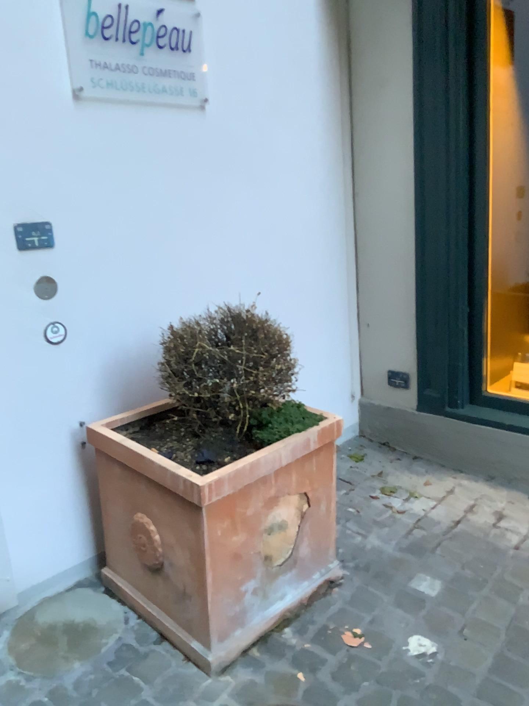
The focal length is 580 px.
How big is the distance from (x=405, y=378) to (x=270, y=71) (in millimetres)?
1438

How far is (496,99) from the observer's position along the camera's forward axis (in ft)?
9.78

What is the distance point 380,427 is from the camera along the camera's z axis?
284 cm

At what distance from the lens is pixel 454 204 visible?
7.77 feet

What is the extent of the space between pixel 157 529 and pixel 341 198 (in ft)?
5.61

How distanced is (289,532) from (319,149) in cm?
163

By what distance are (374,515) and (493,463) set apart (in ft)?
1.98

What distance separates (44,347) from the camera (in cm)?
175

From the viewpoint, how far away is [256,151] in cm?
227

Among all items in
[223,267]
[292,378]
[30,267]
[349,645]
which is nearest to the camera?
[349,645]

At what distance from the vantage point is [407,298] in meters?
2.60

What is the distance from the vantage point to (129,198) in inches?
74.8

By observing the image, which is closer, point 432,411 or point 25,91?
point 25,91

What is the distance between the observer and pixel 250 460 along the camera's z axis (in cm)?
151

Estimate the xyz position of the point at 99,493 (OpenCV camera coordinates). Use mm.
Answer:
(-518, 468, 1839)

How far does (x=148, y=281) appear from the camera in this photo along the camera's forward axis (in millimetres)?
1989

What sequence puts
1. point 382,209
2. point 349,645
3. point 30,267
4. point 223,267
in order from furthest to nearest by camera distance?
1. point 382,209
2. point 223,267
3. point 30,267
4. point 349,645

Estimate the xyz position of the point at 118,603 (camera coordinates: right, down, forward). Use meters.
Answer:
(-0.45, 0.80, 1.80)

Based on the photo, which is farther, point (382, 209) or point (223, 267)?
point (382, 209)

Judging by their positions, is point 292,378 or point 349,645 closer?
point 349,645

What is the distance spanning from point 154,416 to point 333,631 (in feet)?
2.74

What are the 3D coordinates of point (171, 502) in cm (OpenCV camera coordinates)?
(-24, 41, 151)

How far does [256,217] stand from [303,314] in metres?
0.50
